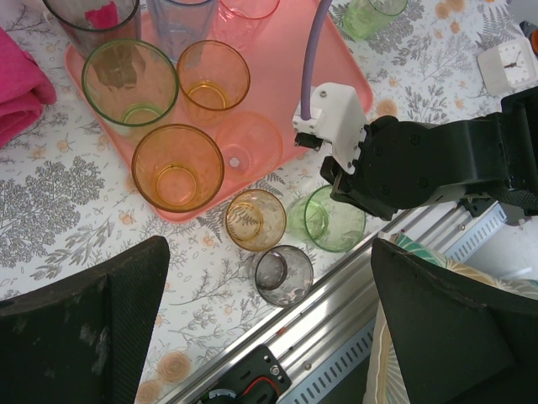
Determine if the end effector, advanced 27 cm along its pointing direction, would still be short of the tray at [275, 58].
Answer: yes
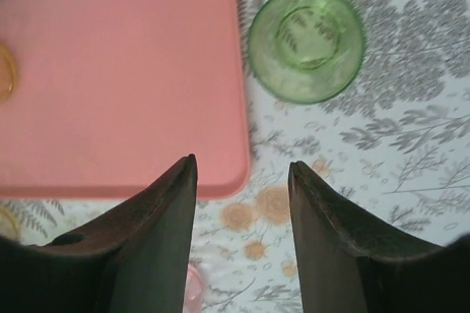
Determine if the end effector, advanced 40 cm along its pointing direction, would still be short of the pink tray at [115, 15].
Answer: no
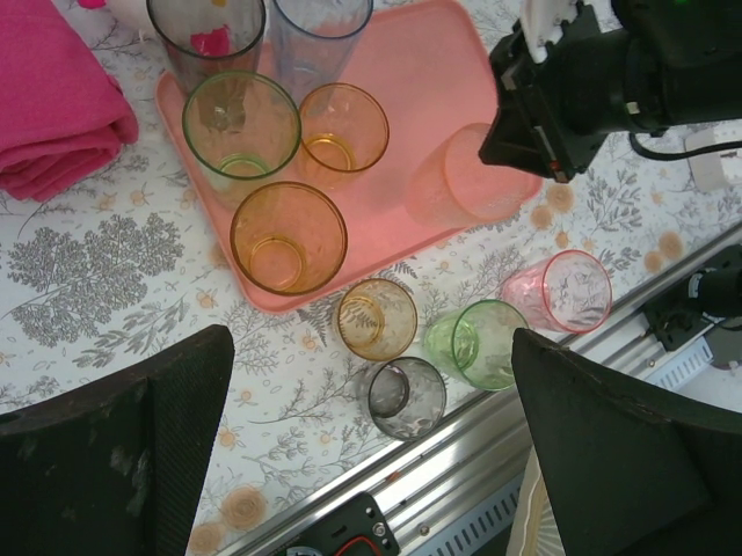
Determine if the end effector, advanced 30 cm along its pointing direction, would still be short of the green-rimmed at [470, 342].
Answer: no
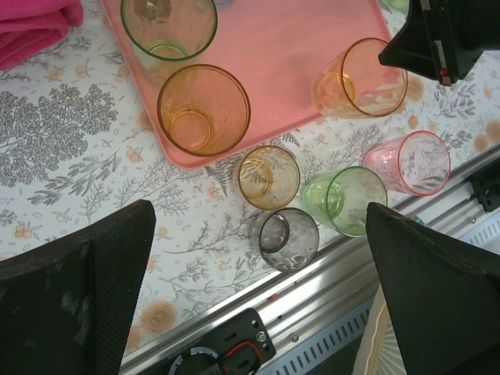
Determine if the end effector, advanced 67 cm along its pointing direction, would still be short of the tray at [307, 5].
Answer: no
